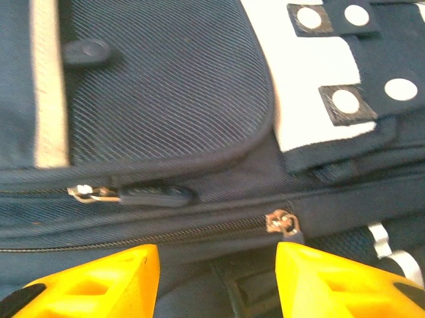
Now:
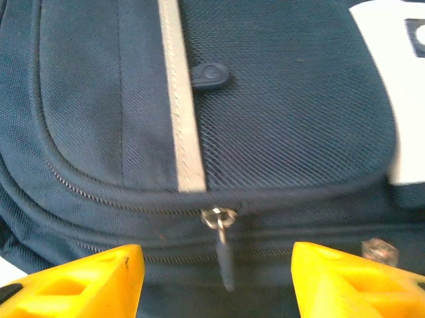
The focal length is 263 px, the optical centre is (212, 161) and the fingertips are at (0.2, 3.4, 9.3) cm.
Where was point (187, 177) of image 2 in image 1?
[48, 154]
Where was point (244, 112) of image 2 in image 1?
[125, 89]
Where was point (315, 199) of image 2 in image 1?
[190, 169]
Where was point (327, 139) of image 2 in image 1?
[208, 110]
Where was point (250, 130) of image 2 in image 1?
[129, 106]
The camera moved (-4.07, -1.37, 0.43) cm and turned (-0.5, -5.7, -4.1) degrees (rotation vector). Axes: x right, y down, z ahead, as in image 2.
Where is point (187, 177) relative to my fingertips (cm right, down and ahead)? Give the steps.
Match in image 1: (48, 154)
Lens distortion: small
With the camera's turn undone = (48, 154) rotated by (0.5, 5.7, 4.1) degrees = (83, 142)
Parallax in x = 83 − 187 = -104 px
Pixels from centre = 83 − 212 = -129 px
Depth = (focal length × move right − pixels from centre × move ahead) / parallax = (263 × (-4.07) − (-129) × 0.43) / (-104) = (-1070.41 − (-55.47)) / (-104) = -1014.94 / (-104) = 9.8 cm
Right of the camera = (x − centre x) × depth / focal length = (187 − 212) × 9.8 / 263 = -0.9 cm
Down from the camera = (y − centre y) × depth / focal length = (177 − 161) × 9.8 / 263 = 0.6 cm
Offset = (right, down, depth) − fingertips = (-0.9, 0.6, 9.8) − (0.2, 3.4, 9.3) = (-1.1, -2.8, 0.5) cm
Would closing now pinch that exact spot? no
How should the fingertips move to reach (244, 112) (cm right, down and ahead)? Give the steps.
Match in image 1: (125, 89)
Lens distortion: small
With the camera's turn undone = (125, 89) rotated by (0.5, 5.7, 4.1) degrees = (158, 83)
Parallax in x = 158 − 244 = -86 px
Pixels from centre = 158 − 212 = -54 px
Depth = (focal length × move right − pixels from centre × move ahead) / parallax = (263 × (-4.07) − (-54) × 0.43) / (-86) = (-1070.41 − (-23.22)) / (-86) = -1047.19 / (-86) = 12.2 cm
Right of the camera = (x − centre x) × depth / focal length = (244 − 212) × 12.2 / 263 = 1.5 cm
Down from the camera = (y − centre y) × depth / focal length = (112 − 161) × 12.2 / 263 = -2.3 cm
Offset = (right, down, depth) − fingertips = (1.5, -2.3, 12.2) − (0.2, 3.4, 9.3) = (1.3, -5.7, 2.9) cm
Would closing now pinch that exact spot? no
